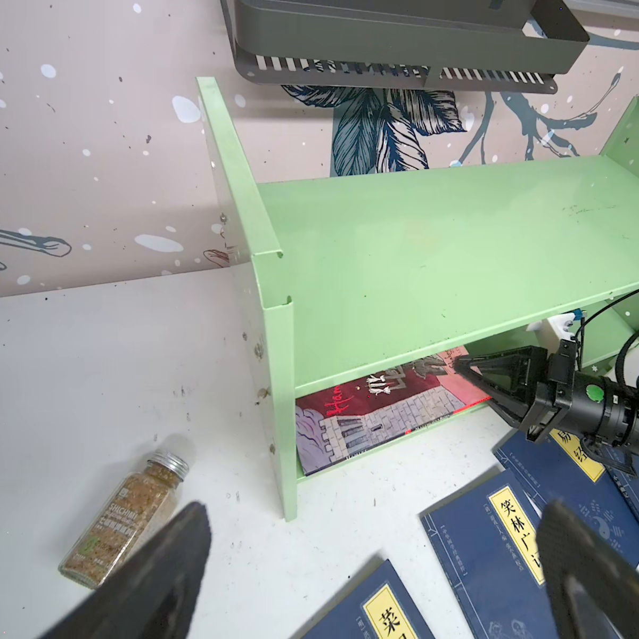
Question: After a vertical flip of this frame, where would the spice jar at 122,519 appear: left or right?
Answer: left

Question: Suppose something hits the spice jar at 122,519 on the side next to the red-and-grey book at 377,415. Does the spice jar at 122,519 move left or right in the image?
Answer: left

